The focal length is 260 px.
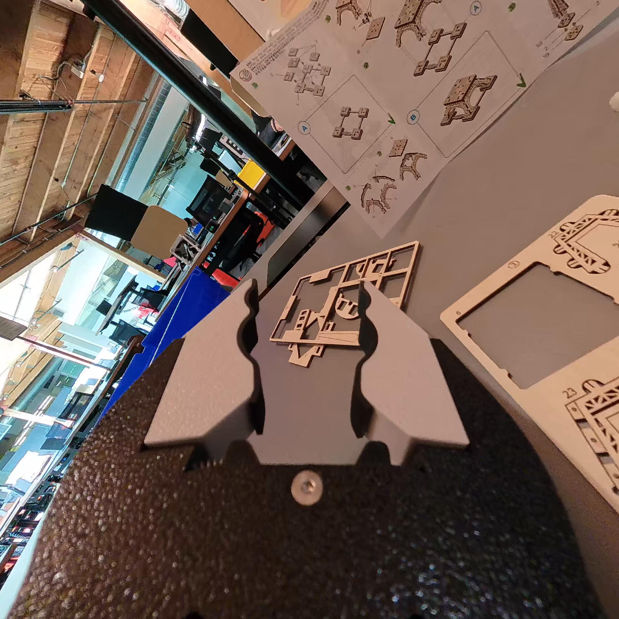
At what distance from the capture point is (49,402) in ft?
15.699

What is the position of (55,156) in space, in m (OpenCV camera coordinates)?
(-4.342, -2.616, 4.442)

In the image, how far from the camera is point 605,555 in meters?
0.076

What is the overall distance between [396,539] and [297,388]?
19.0 cm

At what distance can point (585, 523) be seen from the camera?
0.081 m

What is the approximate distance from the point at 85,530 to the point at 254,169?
5.693 ft

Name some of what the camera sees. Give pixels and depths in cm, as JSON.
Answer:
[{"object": "thin parts sheet", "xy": [341, 301], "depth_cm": 24.0}]

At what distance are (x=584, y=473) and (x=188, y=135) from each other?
1859mm

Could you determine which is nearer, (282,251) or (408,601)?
(408,601)

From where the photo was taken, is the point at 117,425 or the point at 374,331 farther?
the point at 374,331

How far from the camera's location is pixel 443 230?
0.629 ft

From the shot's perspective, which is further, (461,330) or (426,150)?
(426,150)

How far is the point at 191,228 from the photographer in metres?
3.113

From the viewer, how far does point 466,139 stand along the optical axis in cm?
21.7

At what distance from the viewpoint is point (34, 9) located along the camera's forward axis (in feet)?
8.830

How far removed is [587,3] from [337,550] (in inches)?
12.79

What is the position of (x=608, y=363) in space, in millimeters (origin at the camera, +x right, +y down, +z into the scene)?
(107, 19, 93)

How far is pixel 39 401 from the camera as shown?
479.4cm
